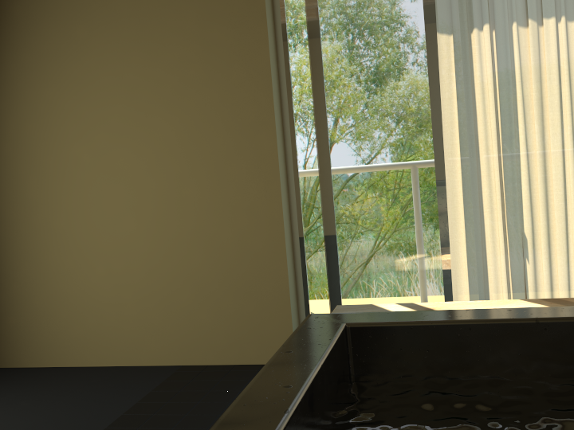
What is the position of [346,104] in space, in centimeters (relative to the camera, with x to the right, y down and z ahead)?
(31, -58, 372)

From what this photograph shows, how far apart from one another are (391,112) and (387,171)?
31cm

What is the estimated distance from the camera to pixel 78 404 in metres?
3.39

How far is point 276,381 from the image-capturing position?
3.48 ft

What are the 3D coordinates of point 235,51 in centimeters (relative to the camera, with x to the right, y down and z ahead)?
(-27, -85, 366)

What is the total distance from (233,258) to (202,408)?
86cm

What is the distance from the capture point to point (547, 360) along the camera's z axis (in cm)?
130

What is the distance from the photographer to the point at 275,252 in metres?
3.71

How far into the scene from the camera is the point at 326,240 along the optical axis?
3818mm

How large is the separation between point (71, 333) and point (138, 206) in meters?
0.84

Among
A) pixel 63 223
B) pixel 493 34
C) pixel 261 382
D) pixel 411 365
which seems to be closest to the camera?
pixel 261 382

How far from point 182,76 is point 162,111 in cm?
22

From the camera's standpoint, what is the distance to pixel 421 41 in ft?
11.8

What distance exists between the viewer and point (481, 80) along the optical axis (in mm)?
3356

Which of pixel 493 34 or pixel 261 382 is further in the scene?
pixel 493 34

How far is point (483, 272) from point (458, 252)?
6.1 inches

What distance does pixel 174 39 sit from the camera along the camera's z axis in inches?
147

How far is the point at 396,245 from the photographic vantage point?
373 centimetres

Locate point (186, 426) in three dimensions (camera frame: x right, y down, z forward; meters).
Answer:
(-0.42, 0.88, 2.98)

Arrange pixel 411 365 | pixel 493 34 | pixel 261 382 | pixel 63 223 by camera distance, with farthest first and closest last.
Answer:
pixel 63 223 → pixel 493 34 → pixel 411 365 → pixel 261 382

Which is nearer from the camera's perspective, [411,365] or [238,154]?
[411,365]

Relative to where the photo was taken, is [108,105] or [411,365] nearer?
[411,365]

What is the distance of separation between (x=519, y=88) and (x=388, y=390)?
94.1 inches
